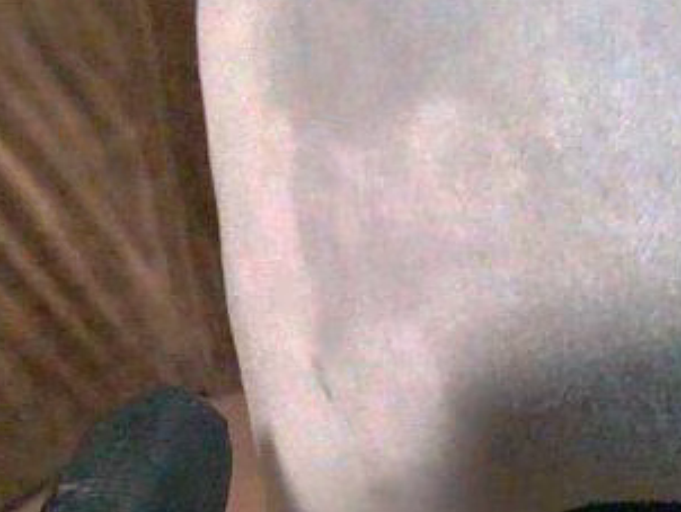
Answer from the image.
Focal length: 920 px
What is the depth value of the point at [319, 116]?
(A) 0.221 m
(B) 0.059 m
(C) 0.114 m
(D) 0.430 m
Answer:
(C)
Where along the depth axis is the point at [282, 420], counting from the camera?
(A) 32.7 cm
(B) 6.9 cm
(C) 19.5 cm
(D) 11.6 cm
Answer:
(D)
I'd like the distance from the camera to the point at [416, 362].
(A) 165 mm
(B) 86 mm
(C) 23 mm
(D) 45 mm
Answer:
(B)
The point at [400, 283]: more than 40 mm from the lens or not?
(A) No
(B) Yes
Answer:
(B)
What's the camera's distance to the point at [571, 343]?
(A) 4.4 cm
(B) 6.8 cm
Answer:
(B)
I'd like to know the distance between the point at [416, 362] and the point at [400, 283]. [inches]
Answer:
0.4 in.
